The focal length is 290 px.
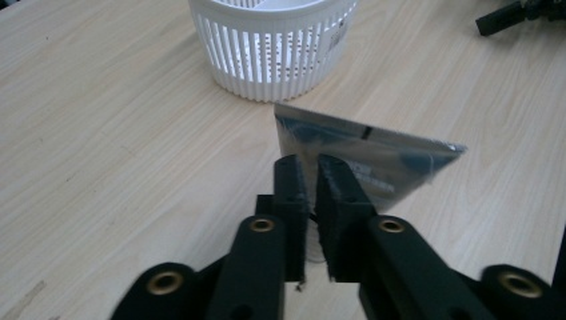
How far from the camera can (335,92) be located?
0.288m

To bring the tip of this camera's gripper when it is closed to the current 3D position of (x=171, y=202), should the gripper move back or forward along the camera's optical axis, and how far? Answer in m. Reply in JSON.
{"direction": "forward", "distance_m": 0.115}

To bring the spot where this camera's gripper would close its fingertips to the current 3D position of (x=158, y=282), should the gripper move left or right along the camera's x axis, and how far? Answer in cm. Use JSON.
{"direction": "left", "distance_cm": 3.5}

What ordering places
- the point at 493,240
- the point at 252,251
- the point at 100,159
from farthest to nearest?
the point at 100,159 → the point at 493,240 → the point at 252,251

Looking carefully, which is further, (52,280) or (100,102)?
(100,102)

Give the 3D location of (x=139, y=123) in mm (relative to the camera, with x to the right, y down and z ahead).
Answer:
(-132, -34, 265)

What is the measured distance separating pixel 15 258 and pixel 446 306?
0.272m

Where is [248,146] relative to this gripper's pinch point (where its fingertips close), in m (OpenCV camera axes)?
(-0.040, -0.020, 0.142)

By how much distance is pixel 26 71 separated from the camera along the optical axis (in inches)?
11.56

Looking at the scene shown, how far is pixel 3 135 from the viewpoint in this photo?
10.05 inches

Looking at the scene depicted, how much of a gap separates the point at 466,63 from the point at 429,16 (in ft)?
0.274

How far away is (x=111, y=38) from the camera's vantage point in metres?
0.321

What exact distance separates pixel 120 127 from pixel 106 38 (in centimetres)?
13.1

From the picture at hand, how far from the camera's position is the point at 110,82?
0.289m

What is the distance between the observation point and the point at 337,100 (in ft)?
0.930

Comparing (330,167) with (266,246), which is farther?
(330,167)

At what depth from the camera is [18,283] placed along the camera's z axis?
197mm

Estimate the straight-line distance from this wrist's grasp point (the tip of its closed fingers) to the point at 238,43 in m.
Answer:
0.146

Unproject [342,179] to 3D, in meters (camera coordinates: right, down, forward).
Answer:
(0.017, 0.005, 0.083)

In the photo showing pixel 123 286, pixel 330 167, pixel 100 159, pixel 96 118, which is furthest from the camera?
pixel 96 118

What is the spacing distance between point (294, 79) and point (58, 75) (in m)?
0.242

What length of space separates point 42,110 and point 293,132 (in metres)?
0.296

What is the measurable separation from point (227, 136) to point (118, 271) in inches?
5.22

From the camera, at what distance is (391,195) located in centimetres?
9.3

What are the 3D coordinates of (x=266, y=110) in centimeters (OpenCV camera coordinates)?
(-1.6, -4.8, 27.5)

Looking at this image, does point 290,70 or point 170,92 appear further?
point 170,92

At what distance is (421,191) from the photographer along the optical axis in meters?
0.239
